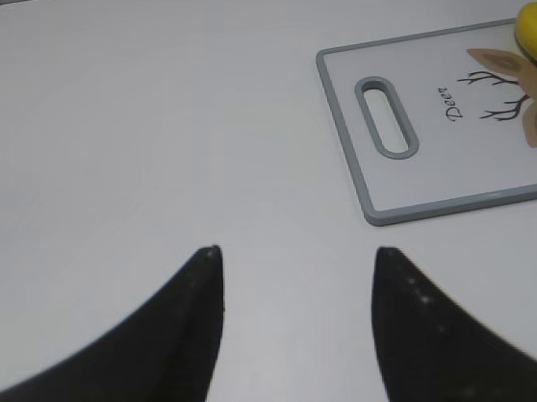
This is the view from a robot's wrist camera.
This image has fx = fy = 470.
Taken left-right from the claw, the board seen at (440, 205) is located 4.7 in to the right.
Along the gripper's pointing direction, the slot handle seen at (384, 115) lies ahead of the fingertips by 13.6 in.
The lateral offset of the slot handle seen at (384, 115) from the gripper fingertips is 3.5 in to the right.
